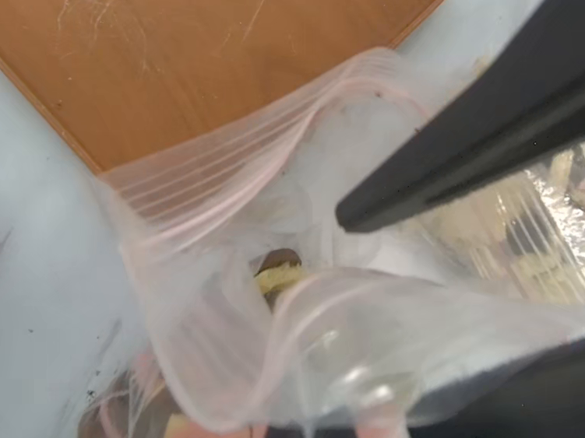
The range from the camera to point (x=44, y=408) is seven inches.
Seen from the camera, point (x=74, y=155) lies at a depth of eight inches.
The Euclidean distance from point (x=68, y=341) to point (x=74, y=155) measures three inches.
